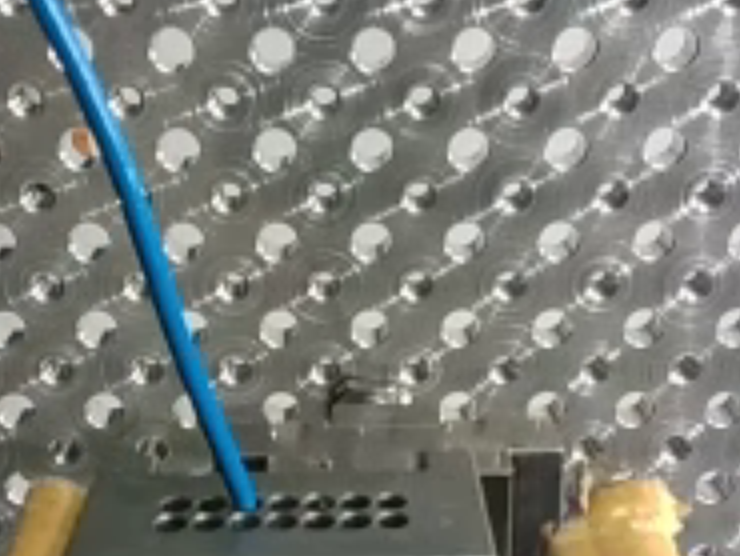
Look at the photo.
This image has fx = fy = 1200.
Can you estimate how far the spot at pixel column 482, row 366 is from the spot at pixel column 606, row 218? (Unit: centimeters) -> 4.4 cm
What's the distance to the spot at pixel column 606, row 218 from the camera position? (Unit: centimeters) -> 27.1 cm
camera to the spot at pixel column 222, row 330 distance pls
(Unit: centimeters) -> 27.4 cm
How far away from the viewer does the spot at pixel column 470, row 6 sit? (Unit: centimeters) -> 25.2 cm
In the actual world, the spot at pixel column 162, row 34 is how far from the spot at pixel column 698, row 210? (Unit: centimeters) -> 12.3 cm
